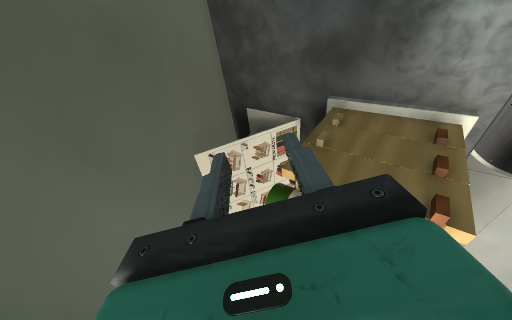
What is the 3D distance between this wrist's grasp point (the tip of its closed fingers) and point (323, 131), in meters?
0.22

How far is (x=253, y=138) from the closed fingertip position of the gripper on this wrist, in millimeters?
338

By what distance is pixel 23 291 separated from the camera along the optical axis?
0.39 m

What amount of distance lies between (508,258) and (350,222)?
6.340 feet

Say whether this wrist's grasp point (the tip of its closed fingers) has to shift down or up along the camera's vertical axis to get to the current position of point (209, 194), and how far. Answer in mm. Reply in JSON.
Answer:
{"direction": "down", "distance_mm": 27}

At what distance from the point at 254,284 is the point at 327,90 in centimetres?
47.4

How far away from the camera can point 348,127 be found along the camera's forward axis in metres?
0.37

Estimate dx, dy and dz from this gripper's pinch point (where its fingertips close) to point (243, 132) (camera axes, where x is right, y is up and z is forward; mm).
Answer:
(-47, 97, 551)

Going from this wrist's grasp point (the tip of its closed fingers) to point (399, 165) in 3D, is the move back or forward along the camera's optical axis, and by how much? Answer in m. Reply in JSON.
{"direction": "forward", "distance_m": 0.111}

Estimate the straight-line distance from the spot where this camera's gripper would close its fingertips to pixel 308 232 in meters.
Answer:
0.11

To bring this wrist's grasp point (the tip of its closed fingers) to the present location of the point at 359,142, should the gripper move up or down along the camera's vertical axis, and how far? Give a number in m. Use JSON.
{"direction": "up", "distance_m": 0.024}

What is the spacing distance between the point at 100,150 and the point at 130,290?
481 millimetres

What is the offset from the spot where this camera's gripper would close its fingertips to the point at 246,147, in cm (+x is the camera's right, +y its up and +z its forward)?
(-2.5, 2.7, 34.1)

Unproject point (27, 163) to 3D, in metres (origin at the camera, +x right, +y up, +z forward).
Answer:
(-0.412, -0.006, 0.344)

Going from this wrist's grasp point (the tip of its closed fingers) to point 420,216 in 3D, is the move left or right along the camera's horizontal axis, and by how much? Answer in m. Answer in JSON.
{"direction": "right", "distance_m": 0.051}

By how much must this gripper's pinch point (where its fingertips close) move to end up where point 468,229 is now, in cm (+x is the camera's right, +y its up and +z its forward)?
(21.8, -7.7, 3.1)

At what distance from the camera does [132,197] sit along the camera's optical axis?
0.52m

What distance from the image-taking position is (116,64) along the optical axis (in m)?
0.41

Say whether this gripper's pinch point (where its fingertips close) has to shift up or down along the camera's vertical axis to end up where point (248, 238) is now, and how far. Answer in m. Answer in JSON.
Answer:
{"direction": "down", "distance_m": 0.034}

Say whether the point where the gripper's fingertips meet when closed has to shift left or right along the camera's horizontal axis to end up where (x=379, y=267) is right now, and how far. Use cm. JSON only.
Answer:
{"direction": "right", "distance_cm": 3.1}
